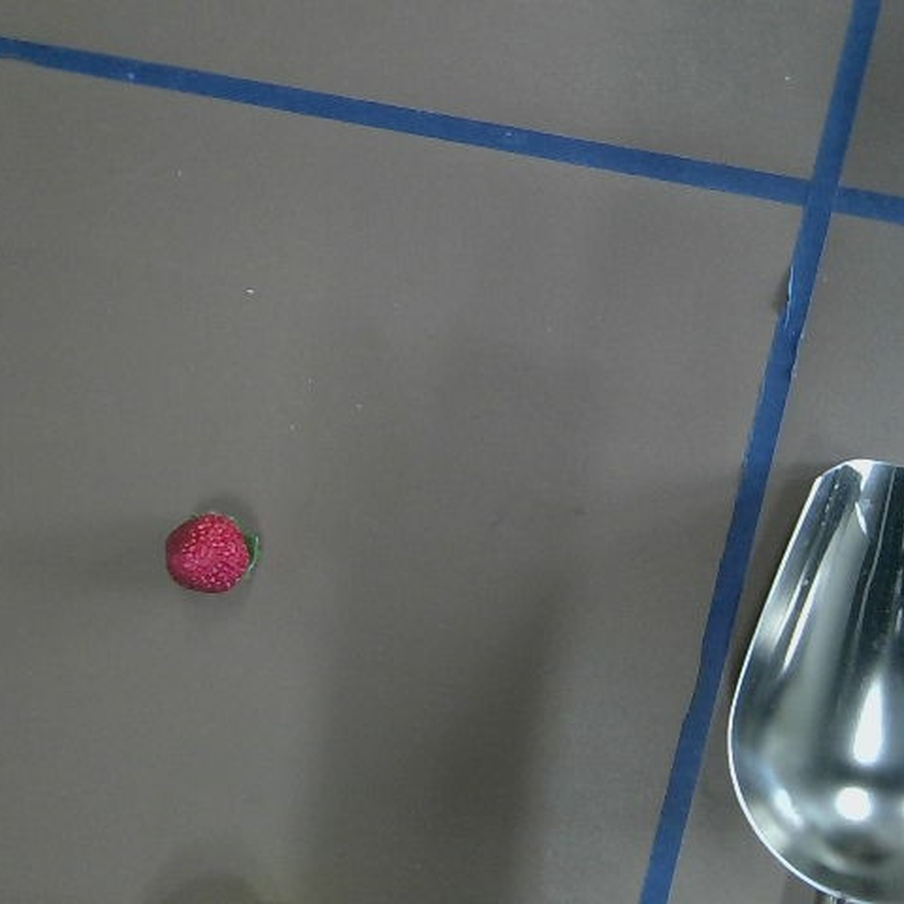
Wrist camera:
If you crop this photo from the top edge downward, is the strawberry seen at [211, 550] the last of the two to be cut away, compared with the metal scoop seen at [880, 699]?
No
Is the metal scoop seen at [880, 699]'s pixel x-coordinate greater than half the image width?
Yes
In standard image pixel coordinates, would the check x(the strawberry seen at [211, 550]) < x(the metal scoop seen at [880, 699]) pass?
Yes
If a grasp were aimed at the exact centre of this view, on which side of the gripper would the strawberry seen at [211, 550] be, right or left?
Left
